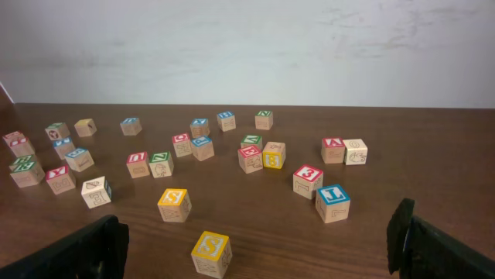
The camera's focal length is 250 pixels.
Would packing the green-faced cube at (160, 161) away shrink the tally of items left of the gripper in the camera's view? yes
For someone standing behind the camera and facing the same way, is the red-and-white cube at (308, 175) to their right or left of the green-faced cube at (160, 161)? right
To close the horizontal gap between the red-and-white cube at (308, 175) and the gripper by moving only the gripper, should it be shifted left or right? right
